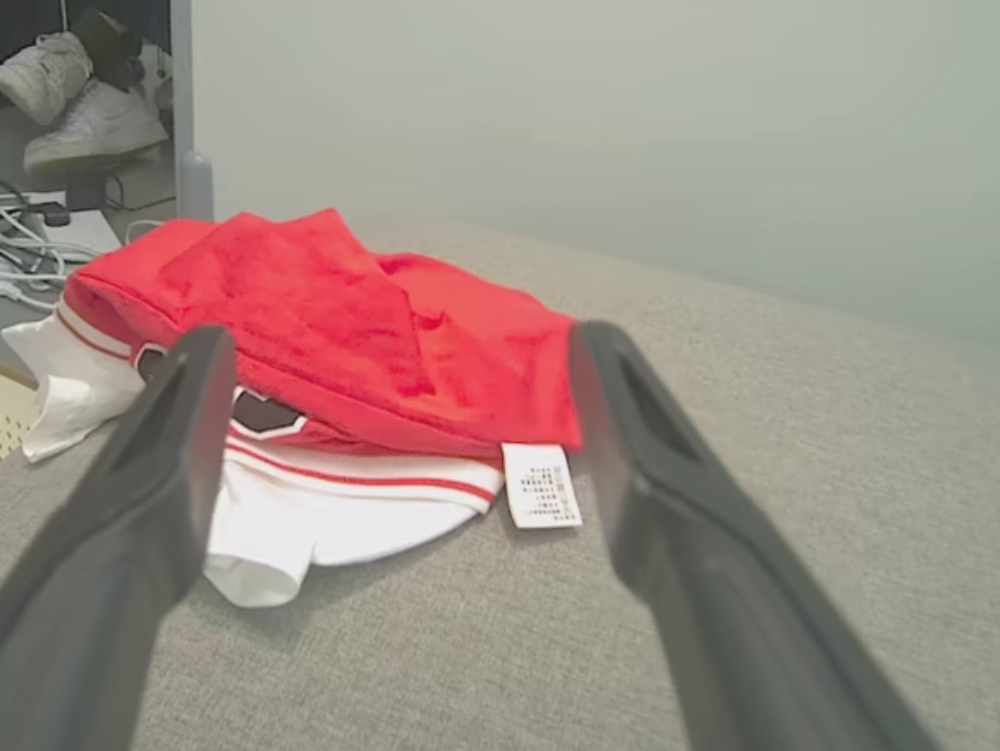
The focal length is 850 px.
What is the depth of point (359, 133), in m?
0.895
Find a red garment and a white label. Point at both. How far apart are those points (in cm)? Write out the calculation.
Red garment: pixel (411, 354), depth ≈ 30.8 cm
White label: pixel (540, 487), depth ≈ 30.2 cm
Difference in the image plane ≈ 6.6 cm
Depth difference = 30.8 - 30.2 = 0.6 cm
Straight-line distance = √(difference in the image plane² + depth difference²) = √(6.6² + 0.6²) = 6.6 cm
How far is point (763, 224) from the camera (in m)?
0.775
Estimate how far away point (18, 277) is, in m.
1.157
